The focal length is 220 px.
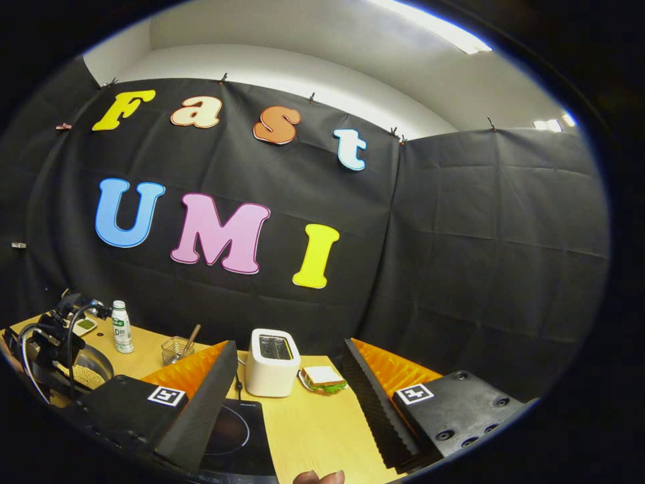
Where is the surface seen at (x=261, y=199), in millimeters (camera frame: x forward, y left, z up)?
(861, 253, 201)

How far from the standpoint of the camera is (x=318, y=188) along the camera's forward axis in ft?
3.191

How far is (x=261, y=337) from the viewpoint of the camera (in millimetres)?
551

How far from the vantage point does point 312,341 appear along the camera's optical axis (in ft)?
3.163

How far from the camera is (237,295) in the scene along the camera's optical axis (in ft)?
2.695

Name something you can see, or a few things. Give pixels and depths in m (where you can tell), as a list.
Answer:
- pot (91, 372)
- cooktop (234, 434)
- sandwich (322, 378): 0.520 m

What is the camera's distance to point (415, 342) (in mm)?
823

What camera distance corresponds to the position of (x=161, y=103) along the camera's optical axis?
2.033 ft

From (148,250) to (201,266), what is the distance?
249 millimetres

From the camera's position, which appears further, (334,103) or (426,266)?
(334,103)

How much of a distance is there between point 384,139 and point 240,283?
4.091ft

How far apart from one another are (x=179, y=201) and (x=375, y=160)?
1031mm

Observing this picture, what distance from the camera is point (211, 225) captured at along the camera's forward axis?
2.542ft

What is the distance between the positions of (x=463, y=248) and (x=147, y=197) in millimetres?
1374

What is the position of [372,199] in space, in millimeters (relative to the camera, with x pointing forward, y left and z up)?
(1112, -271, 256)

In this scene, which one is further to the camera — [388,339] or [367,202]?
[367,202]

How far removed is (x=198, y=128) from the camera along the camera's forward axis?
730mm
